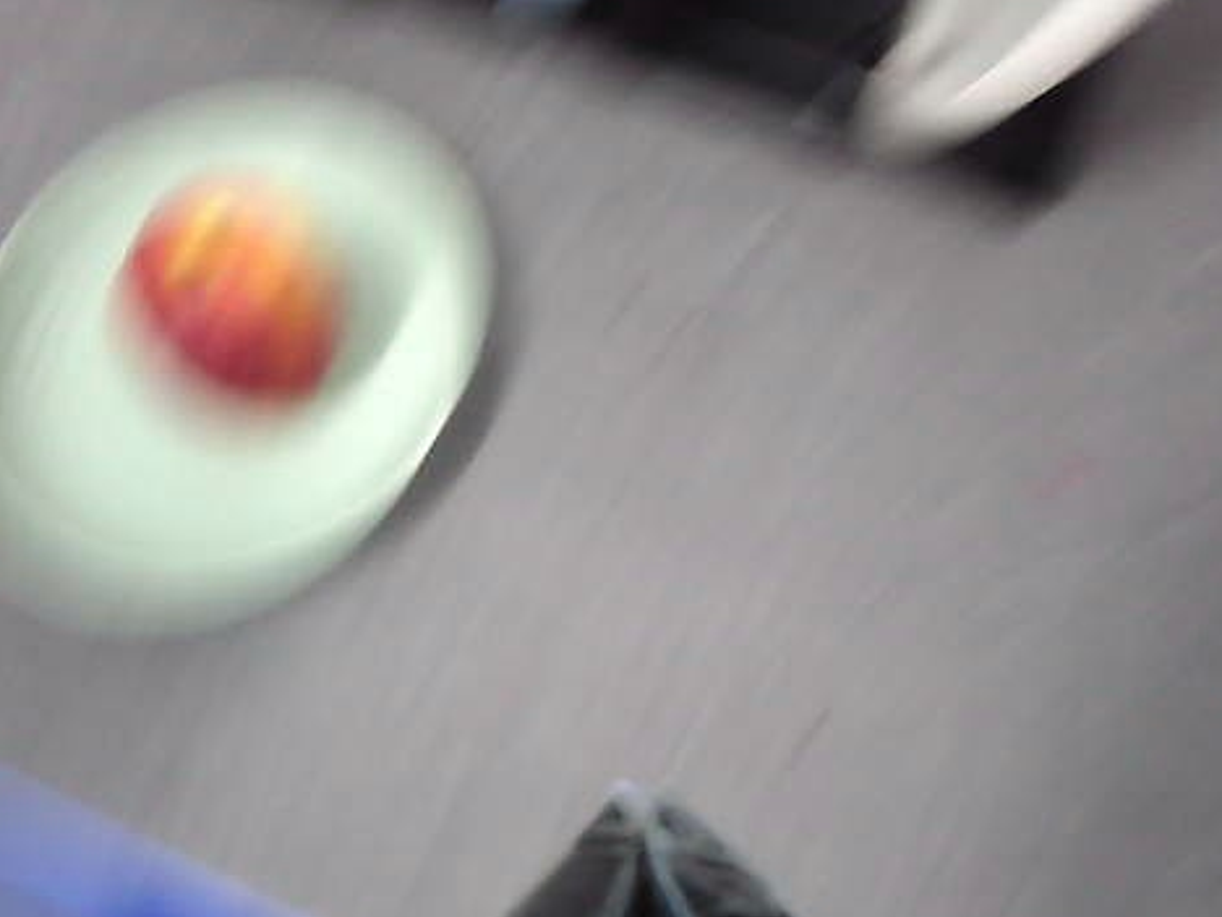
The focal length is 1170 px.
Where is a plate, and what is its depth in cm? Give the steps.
Pixel: (79, 500)
Opposite edges: (53, 619), (366, 97)
Span in pixels = sqrt((366 - 53)^2 + (619 - 97)^2) = 609 px
Actual span: about 26.3 cm
Distance = focal length * actual span / span in pixels = 1170 * 26.3 / 609 = 50.5 cm
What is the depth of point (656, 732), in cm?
42.0
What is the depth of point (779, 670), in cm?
42.5
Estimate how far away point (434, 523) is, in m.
0.453
